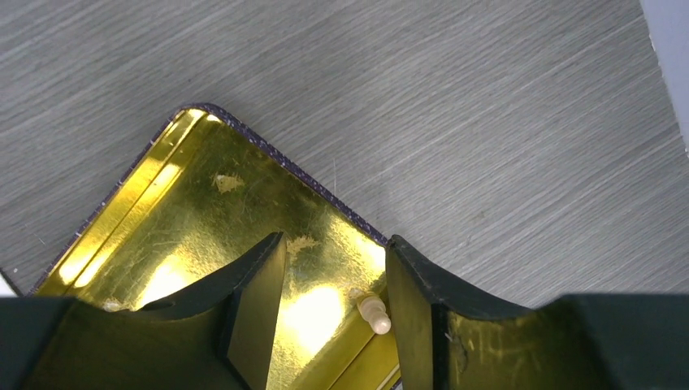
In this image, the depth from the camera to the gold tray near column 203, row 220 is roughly 8.2 inches.
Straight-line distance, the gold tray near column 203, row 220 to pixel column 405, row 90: 5.8 inches.
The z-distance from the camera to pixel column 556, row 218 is 9.7 inches.
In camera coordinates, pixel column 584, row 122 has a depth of 9.4 inches.
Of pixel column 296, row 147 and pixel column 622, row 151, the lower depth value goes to pixel column 296, row 147.
